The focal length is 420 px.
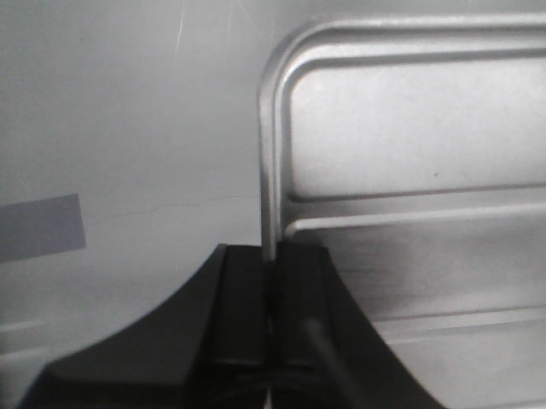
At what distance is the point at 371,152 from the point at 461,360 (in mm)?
89

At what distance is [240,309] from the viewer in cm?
8.7

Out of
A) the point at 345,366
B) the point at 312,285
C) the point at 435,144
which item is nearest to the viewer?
the point at 345,366

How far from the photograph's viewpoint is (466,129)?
126mm

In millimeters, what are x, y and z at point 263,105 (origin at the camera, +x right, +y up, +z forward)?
(0, 21, 111)

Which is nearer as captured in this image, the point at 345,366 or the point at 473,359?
the point at 345,366

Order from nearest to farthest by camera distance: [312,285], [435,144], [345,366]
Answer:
1. [345,366]
2. [312,285]
3. [435,144]

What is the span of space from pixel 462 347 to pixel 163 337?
4.87 inches

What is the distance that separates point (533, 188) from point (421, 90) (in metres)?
0.048

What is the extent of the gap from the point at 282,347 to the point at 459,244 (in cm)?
8.2

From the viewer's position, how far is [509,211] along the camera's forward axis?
13.0 cm

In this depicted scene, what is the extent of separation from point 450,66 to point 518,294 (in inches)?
3.18

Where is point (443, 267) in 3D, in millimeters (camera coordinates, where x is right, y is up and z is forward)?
(57, -26, 135)

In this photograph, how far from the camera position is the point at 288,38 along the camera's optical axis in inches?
4.31

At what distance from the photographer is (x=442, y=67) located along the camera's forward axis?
0.390ft

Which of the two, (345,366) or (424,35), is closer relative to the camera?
(345,366)

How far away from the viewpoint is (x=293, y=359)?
74 mm

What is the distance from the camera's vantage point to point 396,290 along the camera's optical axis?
13.6cm

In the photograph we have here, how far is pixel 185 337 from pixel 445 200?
0.304ft

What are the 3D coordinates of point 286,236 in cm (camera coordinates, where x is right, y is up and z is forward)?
(0.7, -1.4, 11.9)

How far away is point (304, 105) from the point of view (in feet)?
0.385

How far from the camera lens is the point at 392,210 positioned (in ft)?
0.416

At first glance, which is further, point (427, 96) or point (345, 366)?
point (427, 96)
